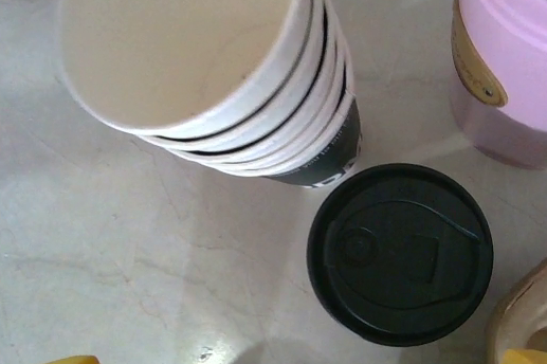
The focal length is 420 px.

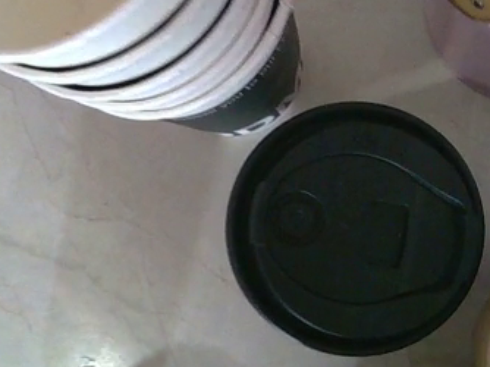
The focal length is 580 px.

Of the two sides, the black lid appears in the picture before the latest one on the right.
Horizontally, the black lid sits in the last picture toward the right.
